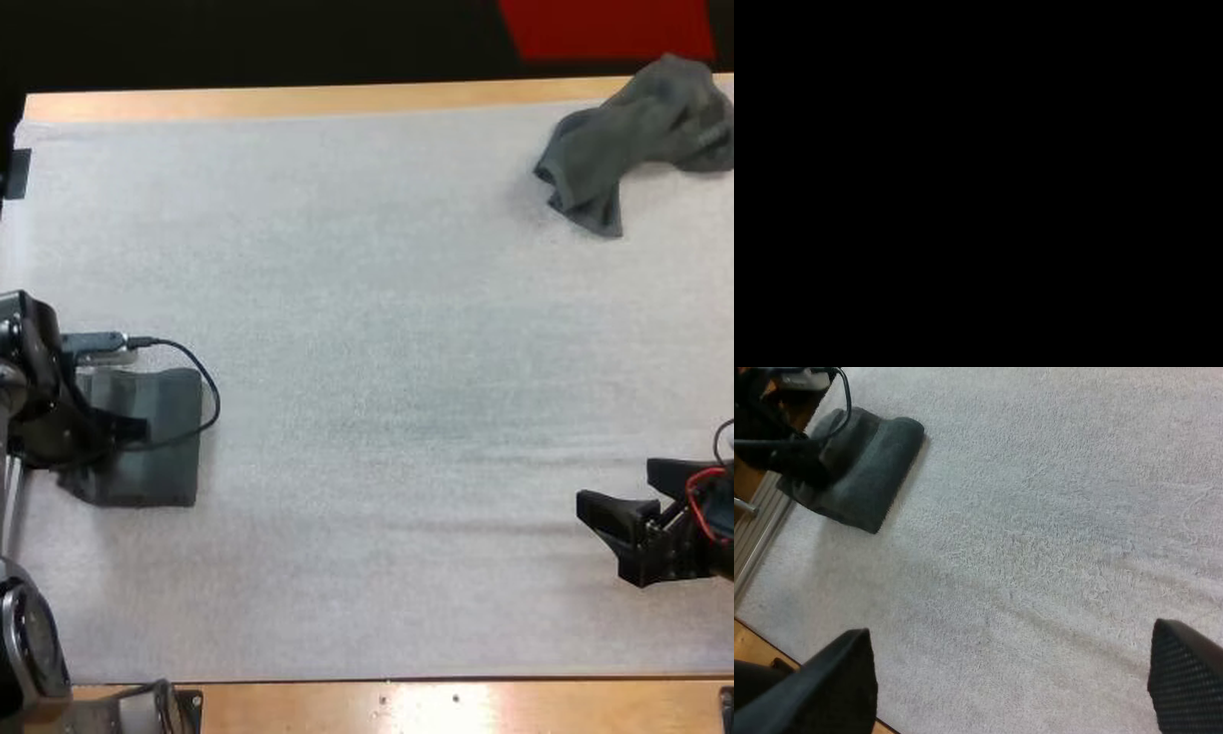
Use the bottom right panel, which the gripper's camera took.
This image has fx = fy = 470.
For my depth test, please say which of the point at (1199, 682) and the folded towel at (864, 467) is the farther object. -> The folded towel at (864, 467) is farther.
